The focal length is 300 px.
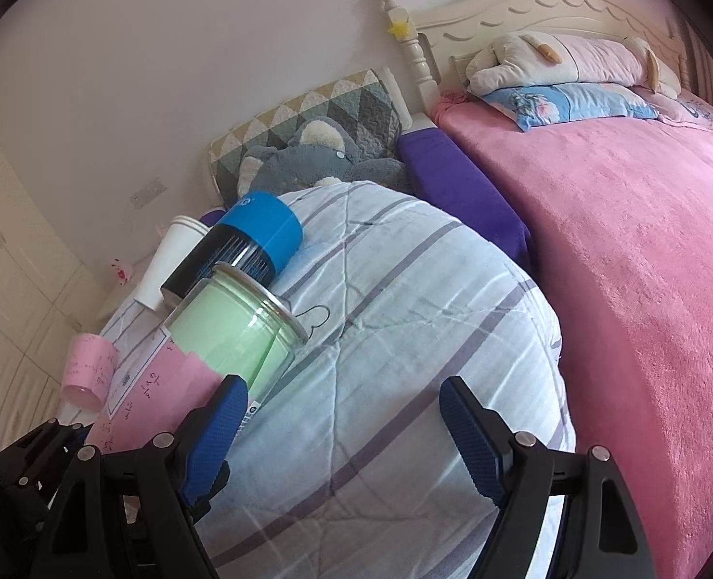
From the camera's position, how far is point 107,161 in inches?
37.97

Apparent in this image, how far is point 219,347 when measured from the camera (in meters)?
0.119

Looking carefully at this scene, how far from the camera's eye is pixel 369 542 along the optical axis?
82mm

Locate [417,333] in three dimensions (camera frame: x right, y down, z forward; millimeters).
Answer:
(31, 22, 146)

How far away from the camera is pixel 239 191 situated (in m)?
0.859

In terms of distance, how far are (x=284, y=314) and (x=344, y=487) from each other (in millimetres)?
82

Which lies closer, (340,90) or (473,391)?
(473,391)

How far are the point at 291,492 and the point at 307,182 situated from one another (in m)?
0.775

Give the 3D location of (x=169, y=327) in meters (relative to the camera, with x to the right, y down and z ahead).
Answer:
(-0.090, 0.017, 0.122)

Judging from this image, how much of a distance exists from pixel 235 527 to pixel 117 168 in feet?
5.232

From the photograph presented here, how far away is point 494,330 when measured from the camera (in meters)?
0.131

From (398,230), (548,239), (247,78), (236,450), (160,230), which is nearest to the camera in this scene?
(236,450)

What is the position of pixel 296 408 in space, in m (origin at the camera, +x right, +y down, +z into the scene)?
(-0.030, 0.060, 0.140)

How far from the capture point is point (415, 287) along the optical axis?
168 millimetres

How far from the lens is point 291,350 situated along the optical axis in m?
0.143

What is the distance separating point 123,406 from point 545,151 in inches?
28.47

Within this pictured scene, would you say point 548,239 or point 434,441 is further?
point 548,239

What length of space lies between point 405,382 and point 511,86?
91.0cm

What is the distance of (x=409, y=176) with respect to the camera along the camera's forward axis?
24.74 inches

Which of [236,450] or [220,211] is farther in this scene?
[220,211]

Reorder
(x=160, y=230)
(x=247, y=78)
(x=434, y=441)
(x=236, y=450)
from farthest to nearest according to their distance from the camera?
1. (x=160, y=230)
2. (x=247, y=78)
3. (x=236, y=450)
4. (x=434, y=441)

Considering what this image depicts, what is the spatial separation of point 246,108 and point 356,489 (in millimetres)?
1197

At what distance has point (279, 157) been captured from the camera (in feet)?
2.534
